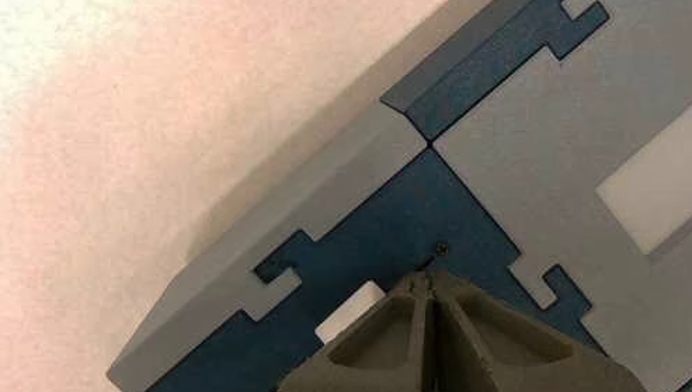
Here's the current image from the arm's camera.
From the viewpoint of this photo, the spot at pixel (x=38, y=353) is 245mm away.
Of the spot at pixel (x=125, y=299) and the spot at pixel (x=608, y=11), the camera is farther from the spot at pixel (x=125, y=299).
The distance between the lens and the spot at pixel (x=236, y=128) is 230mm.
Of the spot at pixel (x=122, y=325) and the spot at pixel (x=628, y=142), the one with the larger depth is the spot at pixel (x=122, y=325).
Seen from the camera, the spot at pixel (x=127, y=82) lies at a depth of 226mm.
